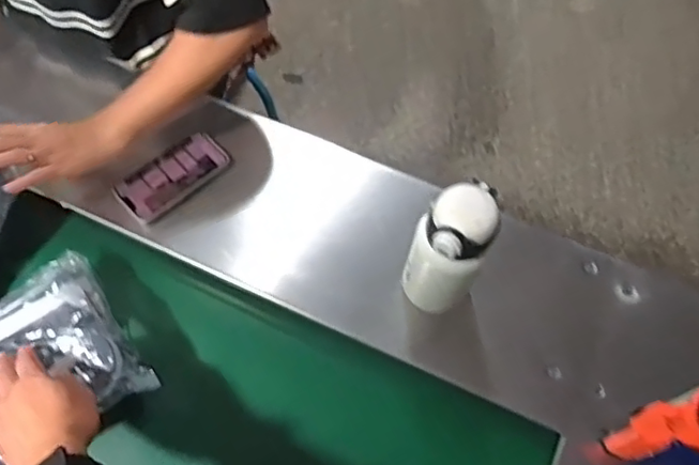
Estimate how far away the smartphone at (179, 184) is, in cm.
83.1
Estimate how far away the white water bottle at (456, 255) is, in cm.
68.5
